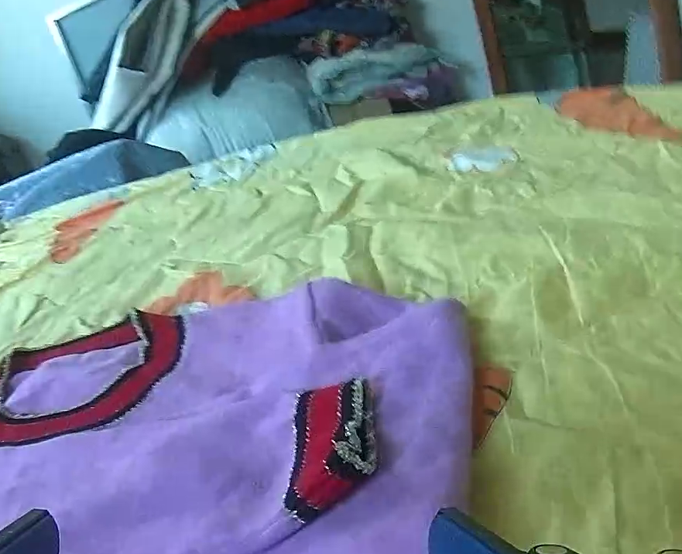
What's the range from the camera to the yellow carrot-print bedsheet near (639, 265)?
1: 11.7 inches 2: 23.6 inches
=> 1
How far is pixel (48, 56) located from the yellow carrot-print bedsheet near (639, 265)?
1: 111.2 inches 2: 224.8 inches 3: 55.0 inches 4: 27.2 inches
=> 1
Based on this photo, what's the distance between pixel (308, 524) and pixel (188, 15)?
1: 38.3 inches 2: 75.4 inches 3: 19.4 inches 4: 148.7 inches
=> 2
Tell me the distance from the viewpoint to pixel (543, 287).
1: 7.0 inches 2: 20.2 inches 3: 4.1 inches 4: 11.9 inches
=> 4
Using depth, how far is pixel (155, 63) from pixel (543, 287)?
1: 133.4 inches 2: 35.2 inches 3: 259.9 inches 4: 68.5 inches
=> 4
